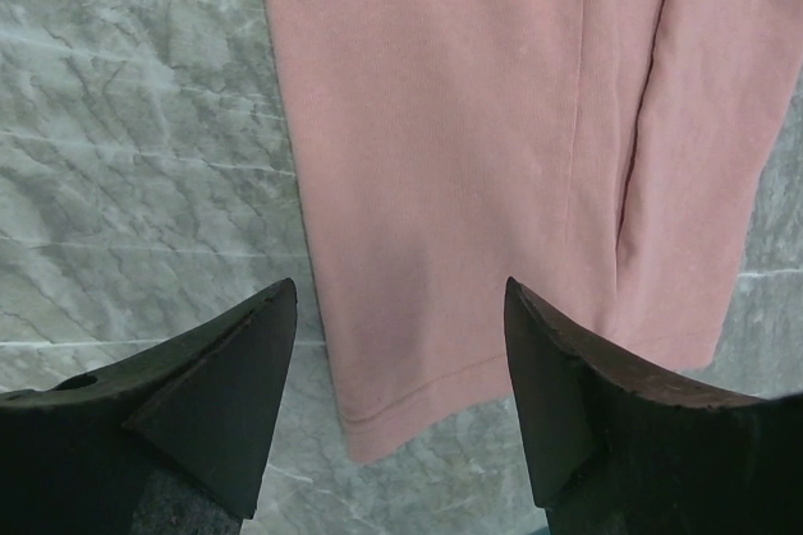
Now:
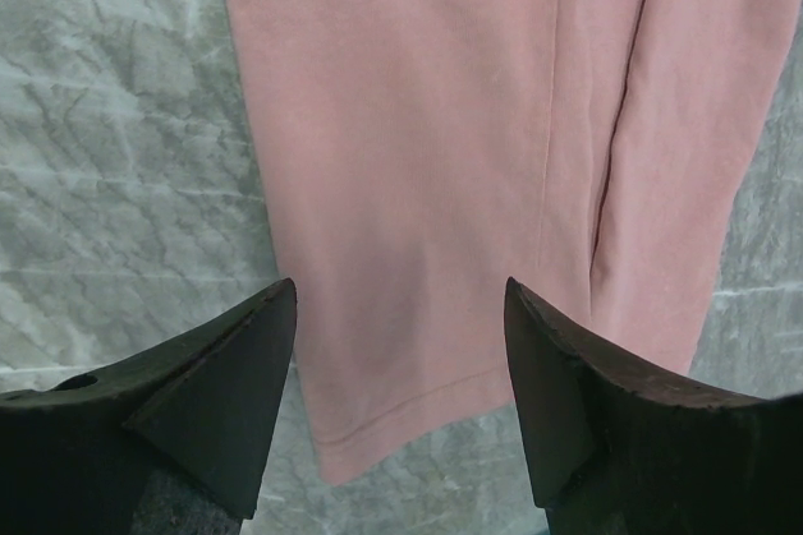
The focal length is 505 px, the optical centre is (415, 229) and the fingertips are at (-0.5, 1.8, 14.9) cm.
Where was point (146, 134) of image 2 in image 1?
[181, 107]
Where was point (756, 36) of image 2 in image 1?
[783, 8]
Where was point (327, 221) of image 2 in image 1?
[357, 197]
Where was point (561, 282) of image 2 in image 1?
[588, 259]
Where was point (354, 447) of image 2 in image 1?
[381, 427]
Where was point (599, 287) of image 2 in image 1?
[624, 265]
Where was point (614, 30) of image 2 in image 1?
[640, 1]
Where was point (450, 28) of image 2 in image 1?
out of view
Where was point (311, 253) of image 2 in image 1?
[341, 230]
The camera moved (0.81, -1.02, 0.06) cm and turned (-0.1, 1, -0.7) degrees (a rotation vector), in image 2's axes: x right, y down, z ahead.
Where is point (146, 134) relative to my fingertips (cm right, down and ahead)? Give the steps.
In image 1: (181, 107)
Lens distortion: small
Corrected for the turn = (181, 107) rotated by (0.1, -1, 0.7) degrees = (172, 102)
Disparity in y = 102 - 134 = -32 px
Pixels from centre = 102 - 229 = -127 px
Depth = (focal length * move down - pixels from centre * move ahead) / disparity = (505 * (-1.02) - (-127) * 0.06) / (-32) = (-515.1 - (-7.62)) / (-32) = -507.48 / (-32) = 15.9 cm
Right of the camera = (x - centre x) * depth / focal length = (146 - 415) * 15.9 / 505 = -8.5 cm
Down from the camera = (y - centre y) * depth / focal length = (134 - 229) * 15.9 / 505 = -3.0 cm
Offset = (right, down, depth) - fingertips = (-8.5, -3.0, 15.9) - (-0.5, 1.8, 14.9) = (-8.0, -4.8, 1.0) cm
If I closed now, would that point be between the fingertips? no
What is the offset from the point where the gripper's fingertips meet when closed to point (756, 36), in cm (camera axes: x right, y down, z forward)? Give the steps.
In image 1: (783, 8)
Lens distortion: small
Corrected for the turn = (783, 8) rotated by (0.1, -1, 0.7) degrees = (773, 14)
Disparity in y = 14 - 36 = -22 px
Pixels from centre = 14 - 229 = -215 px
Depth = (focal length * move down - pixels from centre * move ahead) / disparity = (505 * (-1.02) - (-215) * 0.06) / (-22) = (-515.1 - (-12.9)) / (-22) = -502.2 / (-22) = 22.8 cm
Right of the camera ≈ 15.6 cm
Down from the camera ≈ -8.9 cm
Offset = (right, down, depth) - fingertips = (15.6, -8.9, 22.8) - (-0.5, 1.8, 14.9) = (16.1, -10.7, 7.9) cm
If I closed now, would that point be between the fingertips? no
